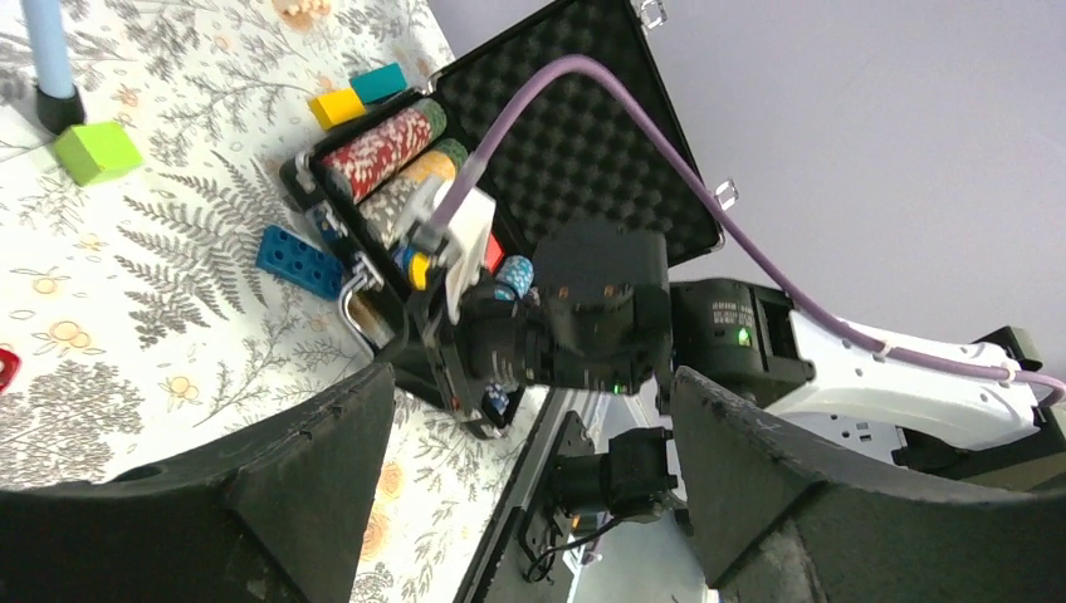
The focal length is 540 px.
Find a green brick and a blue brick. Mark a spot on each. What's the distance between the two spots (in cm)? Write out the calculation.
Green brick: at (98, 153), depth ≈ 28.1 cm
Blue brick: at (287, 258), depth ≈ 38.5 cm
Difference in the image plane ≈ 7.0 cm
Depth difference = 38.5 - 28.1 = 10.4 cm
Straight-line distance = sqrt(difference in the image plane^2 + depth difference^2) = sqrt(7.0^2 + 10.4^2) = 12.5 cm
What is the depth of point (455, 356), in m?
0.336
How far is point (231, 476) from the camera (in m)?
0.072
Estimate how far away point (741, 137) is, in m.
0.670
